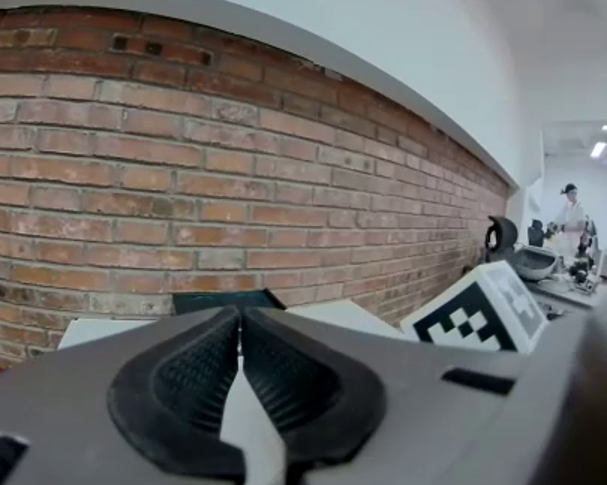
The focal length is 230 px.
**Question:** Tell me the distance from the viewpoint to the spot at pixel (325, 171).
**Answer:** Approx. 63.0 centimeters.

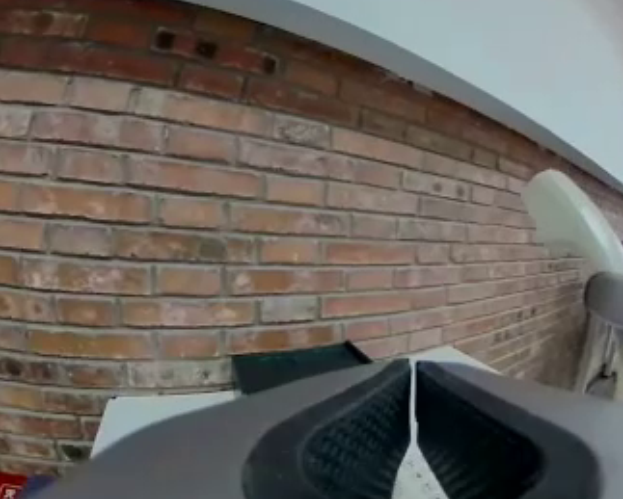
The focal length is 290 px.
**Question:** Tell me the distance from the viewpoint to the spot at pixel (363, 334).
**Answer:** Approx. 66.7 centimeters.

